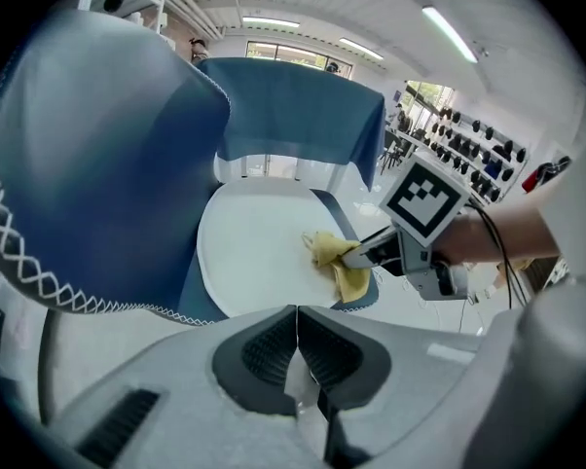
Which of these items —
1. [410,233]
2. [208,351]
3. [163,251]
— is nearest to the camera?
[208,351]

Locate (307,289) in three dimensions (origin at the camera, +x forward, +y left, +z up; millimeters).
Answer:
(233, -23, -91)

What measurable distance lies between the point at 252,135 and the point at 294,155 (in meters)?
0.171

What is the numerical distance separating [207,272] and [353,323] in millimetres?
226

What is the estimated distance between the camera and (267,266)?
0.814 ft

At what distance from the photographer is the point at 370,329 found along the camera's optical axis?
0.064 meters

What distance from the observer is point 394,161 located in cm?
272.5

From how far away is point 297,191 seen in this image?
41.6 cm

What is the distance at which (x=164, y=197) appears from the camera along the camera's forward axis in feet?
0.573

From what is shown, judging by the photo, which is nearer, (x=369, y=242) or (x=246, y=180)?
(x=369, y=242)

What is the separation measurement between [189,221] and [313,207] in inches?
11.26

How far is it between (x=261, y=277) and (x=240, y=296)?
44 millimetres

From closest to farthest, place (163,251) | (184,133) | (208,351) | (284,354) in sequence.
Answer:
1. (208,351)
2. (284,354)
3. (163,251)
4. (184,133)

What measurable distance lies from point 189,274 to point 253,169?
1391 millimetres

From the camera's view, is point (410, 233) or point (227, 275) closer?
point (410, 233)

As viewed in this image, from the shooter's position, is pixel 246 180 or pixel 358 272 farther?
pixel 246 180

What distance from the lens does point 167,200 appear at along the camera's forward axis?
0.182 meters

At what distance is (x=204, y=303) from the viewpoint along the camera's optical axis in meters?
0.200

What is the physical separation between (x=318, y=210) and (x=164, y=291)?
35.4 cm

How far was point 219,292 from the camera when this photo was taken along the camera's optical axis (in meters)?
0.201

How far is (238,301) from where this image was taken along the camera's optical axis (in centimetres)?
20.0

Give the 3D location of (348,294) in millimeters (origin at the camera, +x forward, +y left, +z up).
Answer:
(226, -93, -100)

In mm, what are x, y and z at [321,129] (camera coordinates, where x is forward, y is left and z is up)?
(448, -100, 370)
